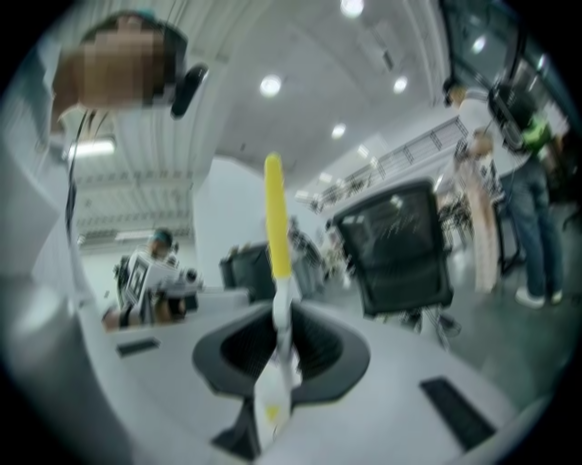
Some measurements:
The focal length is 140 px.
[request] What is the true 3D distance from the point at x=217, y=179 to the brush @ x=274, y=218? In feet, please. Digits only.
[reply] 10.3
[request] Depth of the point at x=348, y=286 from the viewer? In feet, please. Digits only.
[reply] 7.8
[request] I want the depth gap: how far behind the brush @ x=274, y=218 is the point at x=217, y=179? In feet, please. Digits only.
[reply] 8.2
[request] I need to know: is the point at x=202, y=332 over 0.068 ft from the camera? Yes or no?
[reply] Yes.
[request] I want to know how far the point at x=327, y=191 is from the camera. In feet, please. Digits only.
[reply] 20.5
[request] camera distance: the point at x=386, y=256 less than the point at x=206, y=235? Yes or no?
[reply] Yes.
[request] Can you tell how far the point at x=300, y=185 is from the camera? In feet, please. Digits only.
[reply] 21.8
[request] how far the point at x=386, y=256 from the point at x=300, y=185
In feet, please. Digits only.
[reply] 21.5
